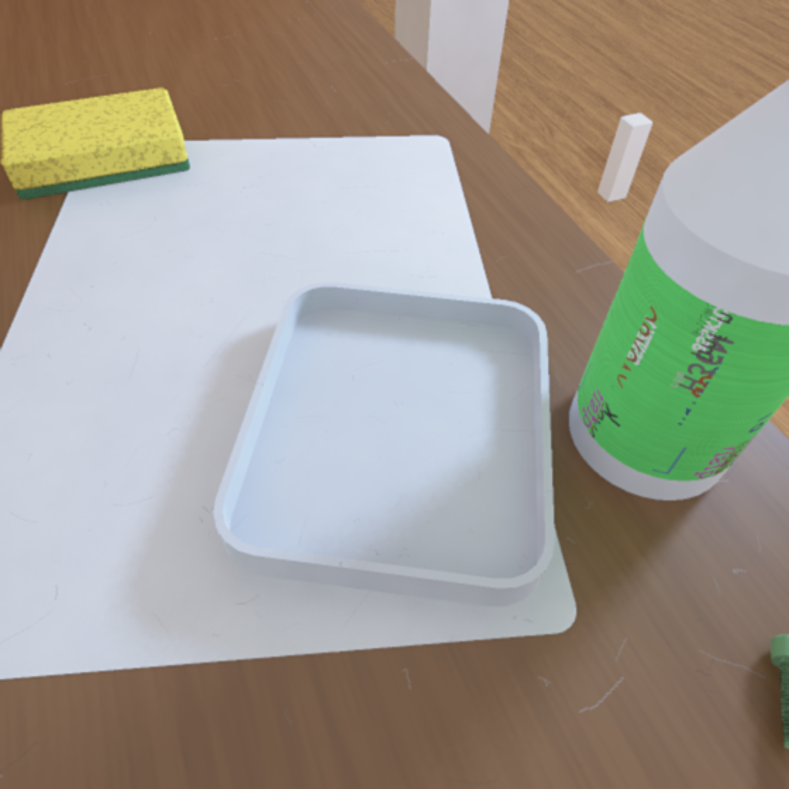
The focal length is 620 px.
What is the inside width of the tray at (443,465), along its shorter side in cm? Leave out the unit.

11.7

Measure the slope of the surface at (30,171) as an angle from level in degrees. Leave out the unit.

90

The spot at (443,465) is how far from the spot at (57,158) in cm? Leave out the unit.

29.2

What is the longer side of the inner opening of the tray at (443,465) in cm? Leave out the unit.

13.8

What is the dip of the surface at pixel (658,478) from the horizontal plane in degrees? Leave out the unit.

89

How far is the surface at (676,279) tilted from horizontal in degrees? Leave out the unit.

89

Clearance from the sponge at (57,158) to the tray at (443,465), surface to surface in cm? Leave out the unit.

15.5

